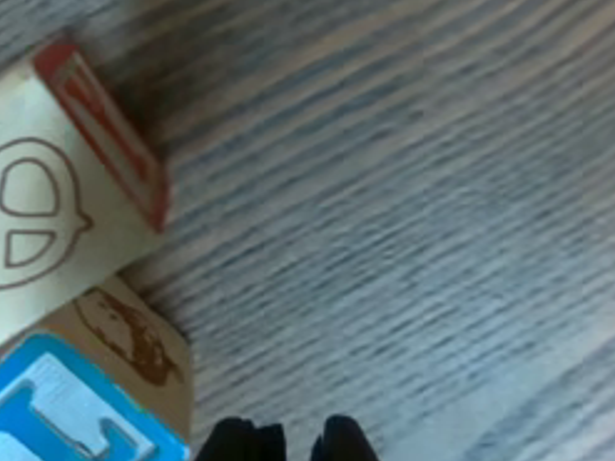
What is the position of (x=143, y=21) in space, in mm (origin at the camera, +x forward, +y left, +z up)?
(125, 26, 33)

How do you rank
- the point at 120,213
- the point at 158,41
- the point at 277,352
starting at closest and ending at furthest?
the point at 120,213
the point at 158,41
the point at 277,352

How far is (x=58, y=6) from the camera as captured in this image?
0.123 m

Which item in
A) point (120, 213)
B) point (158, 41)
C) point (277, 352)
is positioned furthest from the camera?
point (277, 352)

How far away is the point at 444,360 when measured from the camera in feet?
0.505

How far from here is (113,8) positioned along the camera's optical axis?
12.4 centimetres

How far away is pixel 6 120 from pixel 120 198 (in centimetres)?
1.7

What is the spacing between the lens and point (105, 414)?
11.6 cm

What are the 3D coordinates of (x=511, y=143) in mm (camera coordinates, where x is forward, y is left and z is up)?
(140, -35, 15)

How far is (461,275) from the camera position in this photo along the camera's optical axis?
14.8cm

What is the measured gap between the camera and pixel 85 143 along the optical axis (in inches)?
3.99

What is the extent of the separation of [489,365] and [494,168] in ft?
0.127

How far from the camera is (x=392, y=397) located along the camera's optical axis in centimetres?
15.6

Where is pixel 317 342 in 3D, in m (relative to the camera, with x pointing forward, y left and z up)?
(0.150, -0.002, -0.020)

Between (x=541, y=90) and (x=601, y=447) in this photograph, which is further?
(x=601, y=447)

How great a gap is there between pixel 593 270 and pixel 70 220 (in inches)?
3.74

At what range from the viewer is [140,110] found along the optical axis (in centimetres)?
13.0

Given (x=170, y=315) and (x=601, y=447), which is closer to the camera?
(x=170, y=315)

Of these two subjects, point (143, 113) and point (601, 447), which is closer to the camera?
point (143, 113)

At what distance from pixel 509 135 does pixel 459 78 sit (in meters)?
0.014

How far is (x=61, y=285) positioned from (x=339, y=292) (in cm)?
5.5

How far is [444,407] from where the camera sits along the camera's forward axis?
158 millimetres

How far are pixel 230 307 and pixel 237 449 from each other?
64 millimetres
